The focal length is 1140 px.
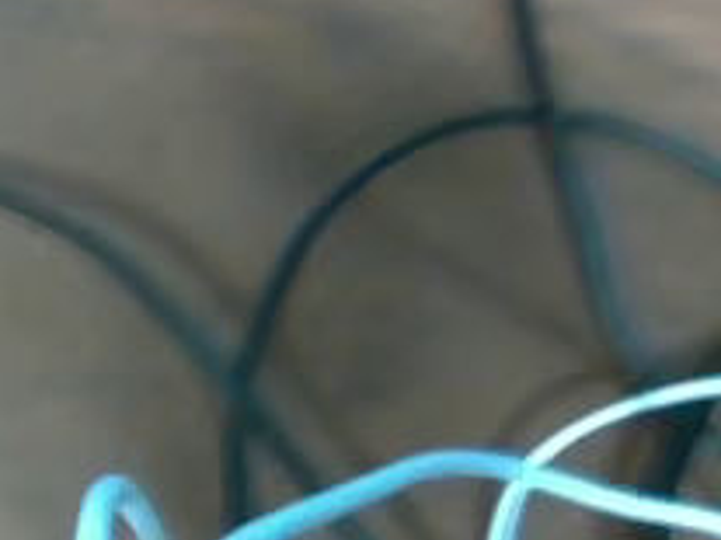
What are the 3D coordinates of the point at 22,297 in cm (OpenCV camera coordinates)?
(-8.1, 0.6, 26.6)

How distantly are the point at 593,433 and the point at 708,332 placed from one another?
0.128 ft

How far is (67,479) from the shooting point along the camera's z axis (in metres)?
0.25

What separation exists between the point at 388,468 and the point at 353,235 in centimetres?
5.8

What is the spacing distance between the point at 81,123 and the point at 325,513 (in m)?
0.12

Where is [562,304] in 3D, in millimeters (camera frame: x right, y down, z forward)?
(47, 9, 288)

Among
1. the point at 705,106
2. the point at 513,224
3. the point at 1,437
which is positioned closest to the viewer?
the point at 1,437

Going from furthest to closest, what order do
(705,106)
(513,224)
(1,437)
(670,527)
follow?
(705,106), (513,224), (670,527), (1,437)

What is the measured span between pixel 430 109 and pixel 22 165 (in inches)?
4.09

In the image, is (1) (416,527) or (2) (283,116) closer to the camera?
(1) (416,527)

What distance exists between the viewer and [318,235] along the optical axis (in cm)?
28.4

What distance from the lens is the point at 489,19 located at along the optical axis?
0.31m

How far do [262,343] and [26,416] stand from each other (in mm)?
59

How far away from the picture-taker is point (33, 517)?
24.8cm

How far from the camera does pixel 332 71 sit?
30.1 centimetres

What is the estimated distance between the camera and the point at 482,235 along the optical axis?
292 mm

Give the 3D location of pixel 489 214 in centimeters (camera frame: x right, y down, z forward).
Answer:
(3.0, -1.3, 29.4)

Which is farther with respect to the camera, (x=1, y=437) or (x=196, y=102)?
(x=196, y=102)

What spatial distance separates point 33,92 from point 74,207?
0.03 metres

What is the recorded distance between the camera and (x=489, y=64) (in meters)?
0.31

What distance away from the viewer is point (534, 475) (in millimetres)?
272

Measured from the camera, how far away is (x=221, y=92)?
294 millimetres

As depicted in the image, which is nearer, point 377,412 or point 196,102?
point 377,412
